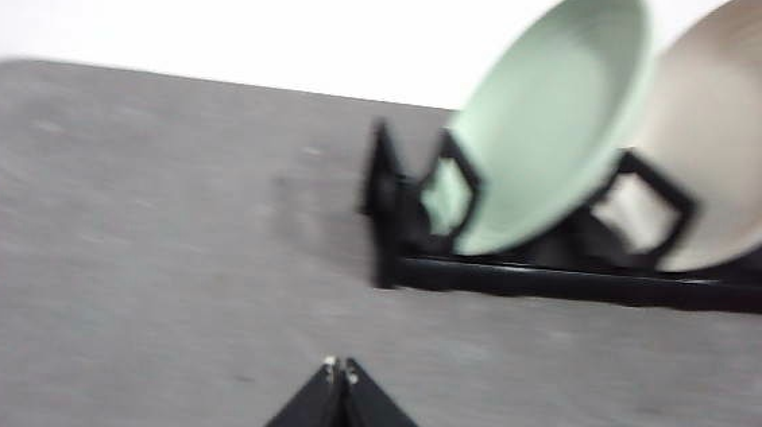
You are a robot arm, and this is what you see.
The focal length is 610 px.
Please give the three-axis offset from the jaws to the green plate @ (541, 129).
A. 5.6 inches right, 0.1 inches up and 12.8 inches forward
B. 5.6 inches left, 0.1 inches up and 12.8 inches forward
A
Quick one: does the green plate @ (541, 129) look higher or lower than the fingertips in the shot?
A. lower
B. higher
B
